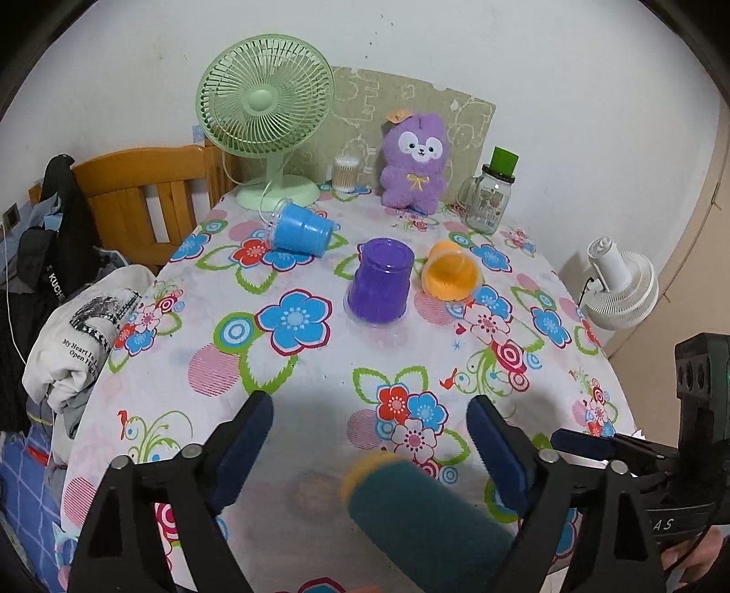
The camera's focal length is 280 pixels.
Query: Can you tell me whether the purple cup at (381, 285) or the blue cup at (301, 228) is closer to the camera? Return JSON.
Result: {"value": "purple cup"}
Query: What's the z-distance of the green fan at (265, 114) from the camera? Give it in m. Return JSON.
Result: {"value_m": 0.311}
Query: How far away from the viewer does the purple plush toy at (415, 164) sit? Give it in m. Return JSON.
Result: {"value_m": 0.487}
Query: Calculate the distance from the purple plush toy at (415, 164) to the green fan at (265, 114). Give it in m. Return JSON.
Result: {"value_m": 0.301}
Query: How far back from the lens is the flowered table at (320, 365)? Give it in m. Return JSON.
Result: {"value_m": 0.270}
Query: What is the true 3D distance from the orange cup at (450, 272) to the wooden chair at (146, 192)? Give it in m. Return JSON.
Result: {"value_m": 0.790}
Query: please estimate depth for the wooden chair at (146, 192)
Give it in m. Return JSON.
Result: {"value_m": 0.534}
